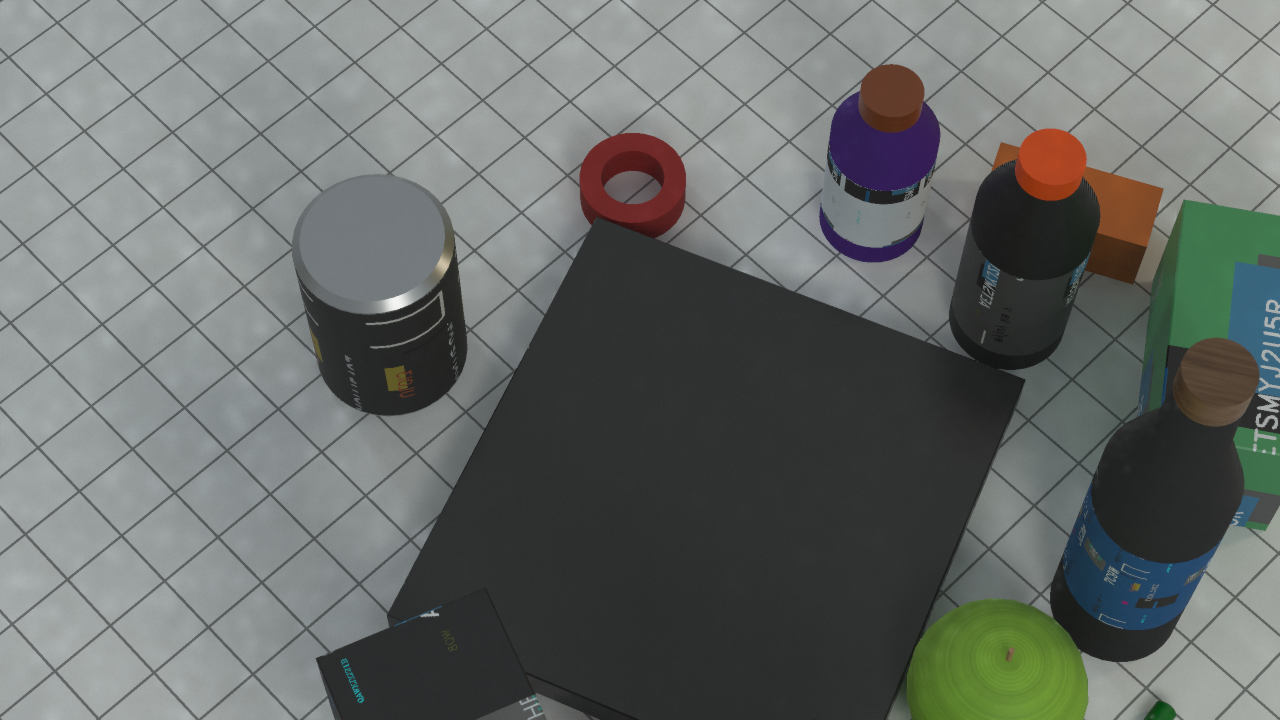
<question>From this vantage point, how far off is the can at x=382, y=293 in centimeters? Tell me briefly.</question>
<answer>Roughly 108.4 cm from the viewpoint.</answer>
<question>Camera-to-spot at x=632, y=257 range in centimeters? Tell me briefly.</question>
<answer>Estimated at 119.7 cm.</answer>
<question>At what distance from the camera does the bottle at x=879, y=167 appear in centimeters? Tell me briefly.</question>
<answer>Around 114.8 cm.</answer>
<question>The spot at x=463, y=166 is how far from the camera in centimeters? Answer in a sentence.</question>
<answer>Its depth is about 124.6 cm.</answer>
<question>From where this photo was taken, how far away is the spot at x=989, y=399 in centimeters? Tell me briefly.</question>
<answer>Close to 116.1 cm.</answer>
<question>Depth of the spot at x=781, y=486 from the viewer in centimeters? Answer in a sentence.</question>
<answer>It's roughly 113.8 cm from the lens.</answer>
